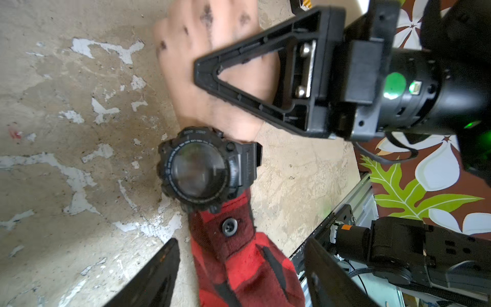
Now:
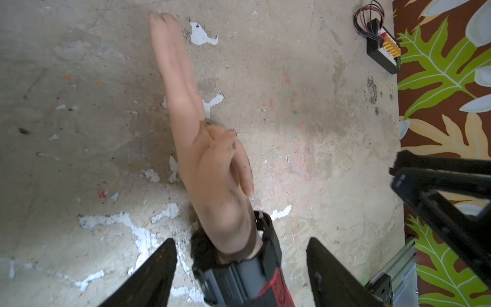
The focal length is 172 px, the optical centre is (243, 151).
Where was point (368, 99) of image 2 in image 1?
hidden
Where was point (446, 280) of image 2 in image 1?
[396, 200]
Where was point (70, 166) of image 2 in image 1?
out of view
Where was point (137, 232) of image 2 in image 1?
[67, 172]
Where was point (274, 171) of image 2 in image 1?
hidden
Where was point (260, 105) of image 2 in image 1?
hidden
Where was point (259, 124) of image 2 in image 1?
hidden
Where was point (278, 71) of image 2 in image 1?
hidden
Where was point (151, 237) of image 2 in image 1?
[85, 176]
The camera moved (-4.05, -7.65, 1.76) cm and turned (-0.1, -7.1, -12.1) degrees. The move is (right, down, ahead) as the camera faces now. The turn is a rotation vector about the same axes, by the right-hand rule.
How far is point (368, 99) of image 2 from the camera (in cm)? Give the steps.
Same point in image 1: hidden, so can't triangulate
Depth by eye ≈ 37.2 cm
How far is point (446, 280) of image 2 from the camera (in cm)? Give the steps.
Same point in image 1: (396, 200)
Lens distortion: small, but non-square pixels can throw off triangulation
Depth by eye ≈ 45.3 cm
